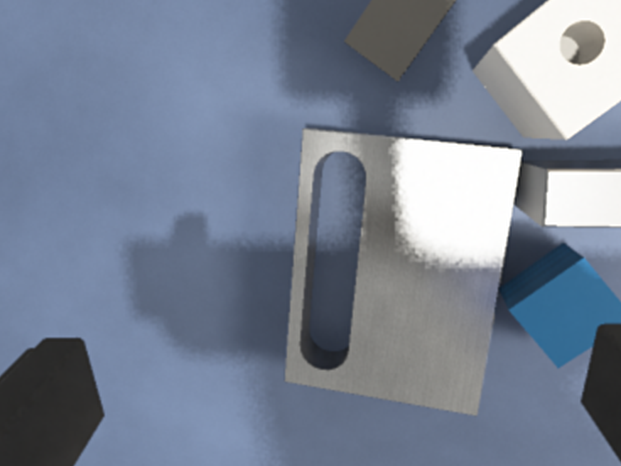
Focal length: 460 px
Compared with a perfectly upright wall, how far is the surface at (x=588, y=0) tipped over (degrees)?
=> 90
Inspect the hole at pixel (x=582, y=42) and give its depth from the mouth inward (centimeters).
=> 1.9
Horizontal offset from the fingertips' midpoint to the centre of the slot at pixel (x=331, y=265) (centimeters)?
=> 1.7
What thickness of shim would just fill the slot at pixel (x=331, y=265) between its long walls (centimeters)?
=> 1.9
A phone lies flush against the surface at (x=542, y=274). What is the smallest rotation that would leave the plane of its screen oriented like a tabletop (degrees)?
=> 89
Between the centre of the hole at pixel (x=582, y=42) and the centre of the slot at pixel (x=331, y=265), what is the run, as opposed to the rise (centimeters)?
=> 9.9
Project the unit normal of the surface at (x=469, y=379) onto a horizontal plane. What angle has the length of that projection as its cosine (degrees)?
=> 90
